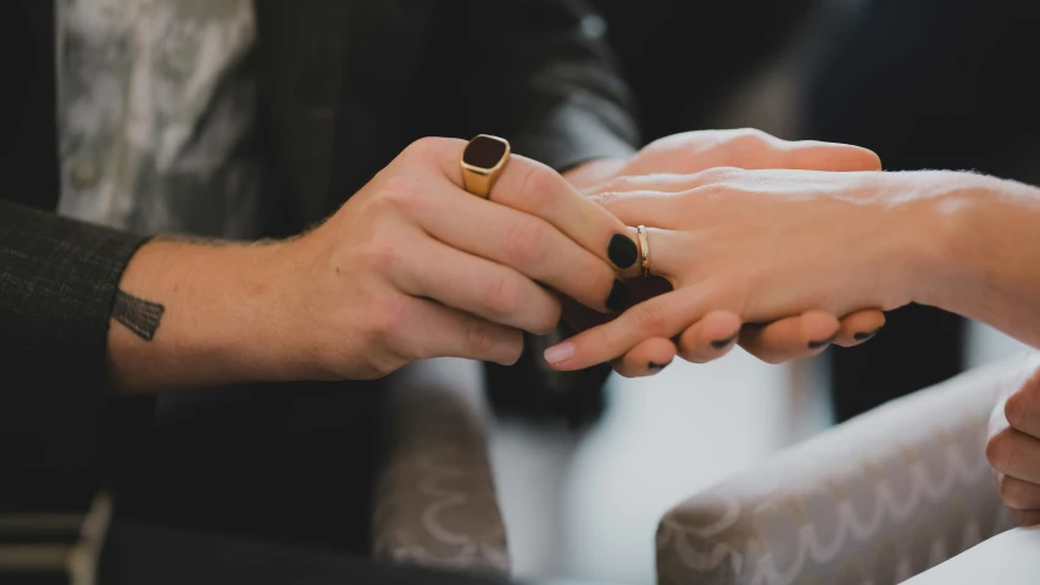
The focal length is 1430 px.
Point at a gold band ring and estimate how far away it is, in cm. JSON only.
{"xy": [483, 163], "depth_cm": 51.7}
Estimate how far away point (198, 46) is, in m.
0.71
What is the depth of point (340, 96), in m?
0.72
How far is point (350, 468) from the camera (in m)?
0.66
